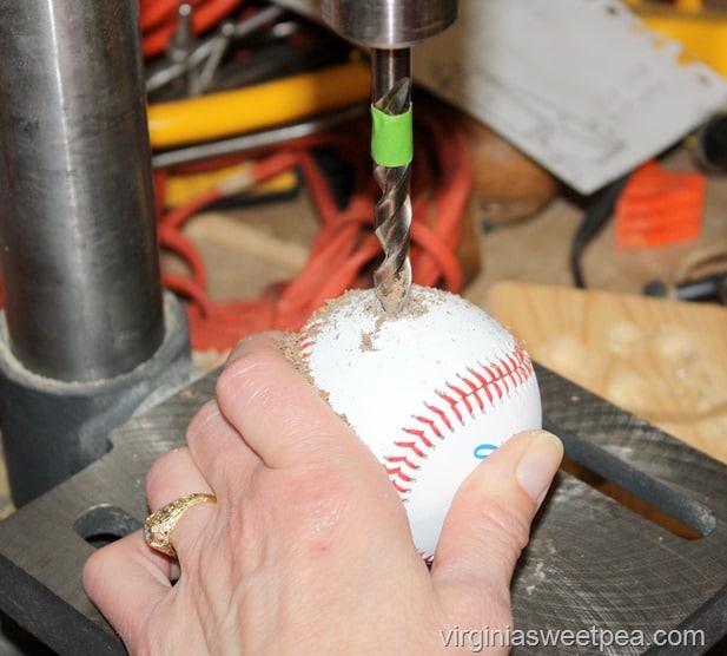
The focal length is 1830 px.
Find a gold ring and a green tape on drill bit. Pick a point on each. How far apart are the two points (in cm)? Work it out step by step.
Gold ring: at (169, 522), depth ≈ 49.6 cm
Green tape on drill bit: at (391, 138), depth ≈ 45.7 cm
Difference across the image ≈ 11.7 cm
Depth difference = 49.6 − 45.7 = 3.9 cm
Total distance = √(difference across the image² + depth difference²) = √(11.7² + 3.9²) = 12.3 cm
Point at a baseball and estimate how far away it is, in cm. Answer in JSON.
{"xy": [421, 389], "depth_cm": 48.1}
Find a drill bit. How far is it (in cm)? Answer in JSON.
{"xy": [392, 178], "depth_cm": 47.4}
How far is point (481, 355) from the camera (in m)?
0.491
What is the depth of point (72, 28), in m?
0.523
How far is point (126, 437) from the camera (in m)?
0.568
